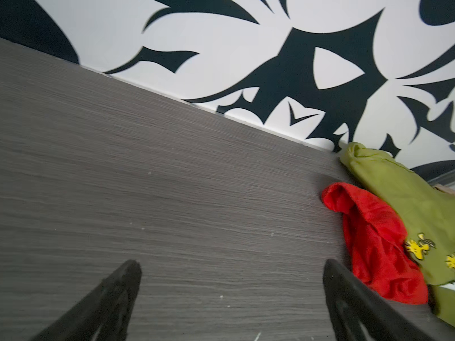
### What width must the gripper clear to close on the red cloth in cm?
9.7 centimetres

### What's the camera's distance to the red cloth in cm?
31.4 centimetres

